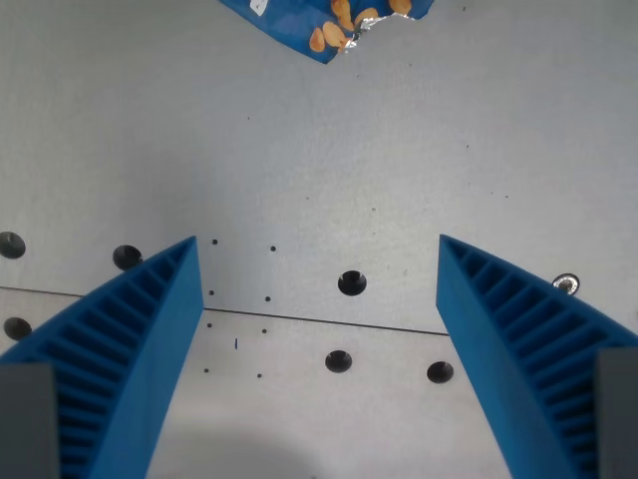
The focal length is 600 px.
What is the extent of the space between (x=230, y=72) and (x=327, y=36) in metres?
0.062

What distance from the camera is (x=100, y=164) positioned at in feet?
1.138

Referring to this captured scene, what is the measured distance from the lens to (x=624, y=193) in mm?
357

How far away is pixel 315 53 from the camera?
300 millimetres

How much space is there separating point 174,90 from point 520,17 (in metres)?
0.186

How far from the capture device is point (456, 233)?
0.368m

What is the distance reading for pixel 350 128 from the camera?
33.9 cm

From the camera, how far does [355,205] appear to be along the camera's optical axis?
359 millimetres

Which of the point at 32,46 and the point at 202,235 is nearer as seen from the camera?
the point at 32,46

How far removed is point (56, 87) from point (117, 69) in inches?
1.39

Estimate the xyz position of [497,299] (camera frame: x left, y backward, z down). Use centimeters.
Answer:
(-3.6, -12.3, 1.1)

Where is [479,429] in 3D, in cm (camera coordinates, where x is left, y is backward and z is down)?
(-11.3, -43.5, 13.2)

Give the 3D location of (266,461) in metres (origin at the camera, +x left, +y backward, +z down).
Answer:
(0.041, -0.447, 0.159)

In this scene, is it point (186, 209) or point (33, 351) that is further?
point (186, 209)

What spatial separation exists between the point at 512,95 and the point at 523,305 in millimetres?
242

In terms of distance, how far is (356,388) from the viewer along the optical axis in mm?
418

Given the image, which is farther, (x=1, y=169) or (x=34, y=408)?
(x=1, y=169)

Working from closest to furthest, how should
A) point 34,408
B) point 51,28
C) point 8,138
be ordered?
point 34,408, point 51,28, point 8,138

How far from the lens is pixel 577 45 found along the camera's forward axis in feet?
1.050

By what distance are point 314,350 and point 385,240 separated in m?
0.092

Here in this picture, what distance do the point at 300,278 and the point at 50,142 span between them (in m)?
0.165

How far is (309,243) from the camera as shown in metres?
0.370

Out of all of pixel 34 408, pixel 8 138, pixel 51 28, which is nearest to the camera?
pixel 34 408
